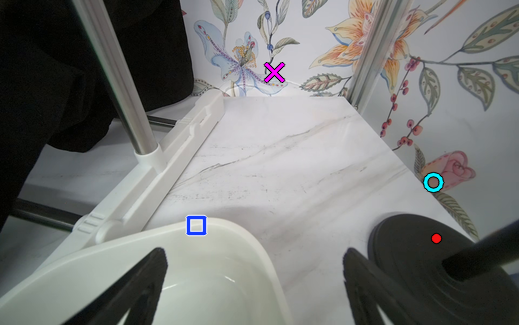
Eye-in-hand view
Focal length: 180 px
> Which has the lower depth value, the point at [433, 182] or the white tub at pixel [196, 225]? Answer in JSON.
{"estimate": "white tub at pixel [196, 225]"}
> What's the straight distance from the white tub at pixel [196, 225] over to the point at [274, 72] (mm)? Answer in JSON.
{"estimate_mm": 407}
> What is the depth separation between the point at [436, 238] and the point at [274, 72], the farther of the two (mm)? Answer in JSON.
{"estimate_mm": 271}
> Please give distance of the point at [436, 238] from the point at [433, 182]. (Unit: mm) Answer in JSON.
{"estimate_mm": 161}
